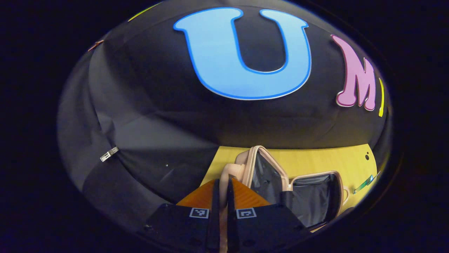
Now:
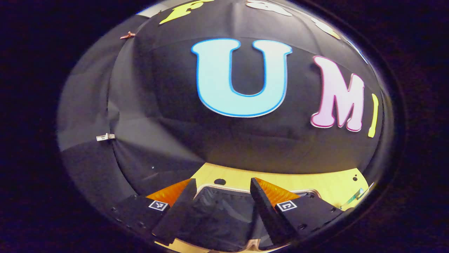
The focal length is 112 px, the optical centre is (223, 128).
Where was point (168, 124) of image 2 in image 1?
[170, 118]
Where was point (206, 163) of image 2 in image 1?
[220, 146]
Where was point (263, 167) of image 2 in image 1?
[284, 145]
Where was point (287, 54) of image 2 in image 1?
[305, 28]
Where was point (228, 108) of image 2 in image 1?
[242, 90]
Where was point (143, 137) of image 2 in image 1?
[147, 139]
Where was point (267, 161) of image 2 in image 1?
[287, 141]
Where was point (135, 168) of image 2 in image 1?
[150, 172]
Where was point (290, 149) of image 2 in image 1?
[310, 128]
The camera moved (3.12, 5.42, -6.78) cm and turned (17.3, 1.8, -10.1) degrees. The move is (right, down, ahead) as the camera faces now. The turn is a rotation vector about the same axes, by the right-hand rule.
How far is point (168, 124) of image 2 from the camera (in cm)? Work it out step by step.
Match in image 1: (170, 118)
Lens distortion: too large to triangulate
Estimated depth: about 43.8 cm
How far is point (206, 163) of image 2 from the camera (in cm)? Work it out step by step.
Match in image 1: (220, 146)
Lens distortion: too large to triangulate
Estimated depth: about 56.9 cm
